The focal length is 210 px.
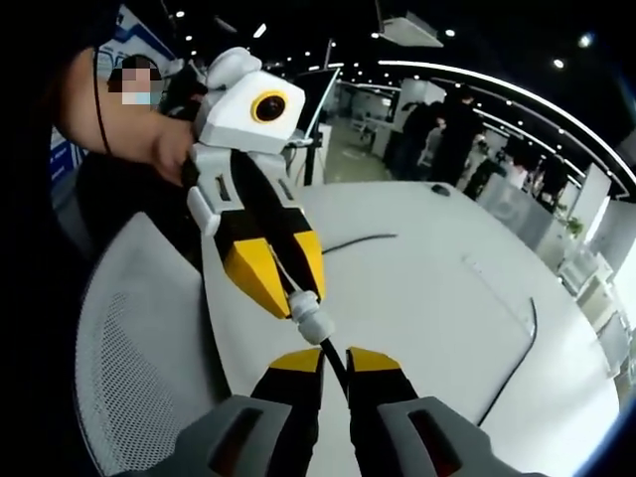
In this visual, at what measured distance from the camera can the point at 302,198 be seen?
1.901ft

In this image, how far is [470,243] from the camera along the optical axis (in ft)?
1.827

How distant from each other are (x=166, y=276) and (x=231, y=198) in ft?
0.740

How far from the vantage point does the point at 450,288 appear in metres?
0.393

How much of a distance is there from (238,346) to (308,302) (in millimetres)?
203

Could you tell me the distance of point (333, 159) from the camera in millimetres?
3285

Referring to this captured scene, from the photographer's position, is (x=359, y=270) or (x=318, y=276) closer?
(x=318, y=276)

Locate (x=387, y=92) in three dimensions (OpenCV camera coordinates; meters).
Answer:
(1.427, -3.632, 3.833)

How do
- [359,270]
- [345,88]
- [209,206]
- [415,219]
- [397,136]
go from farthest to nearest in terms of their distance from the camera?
[345,88], [397,136], [415,219], [359,270], [209,206]

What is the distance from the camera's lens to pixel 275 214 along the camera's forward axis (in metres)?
0.136

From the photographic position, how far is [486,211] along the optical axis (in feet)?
2.819

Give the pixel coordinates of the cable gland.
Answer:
(310,320)

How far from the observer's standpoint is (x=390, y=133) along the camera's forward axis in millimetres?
3203

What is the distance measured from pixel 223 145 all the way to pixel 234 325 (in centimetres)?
24.5

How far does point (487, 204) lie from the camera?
2.843 ft

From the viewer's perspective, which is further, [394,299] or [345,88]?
[345,88]

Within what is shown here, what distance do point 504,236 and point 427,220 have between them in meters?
0.459

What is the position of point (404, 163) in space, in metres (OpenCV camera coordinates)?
(1.130, -1.205, 2.715)
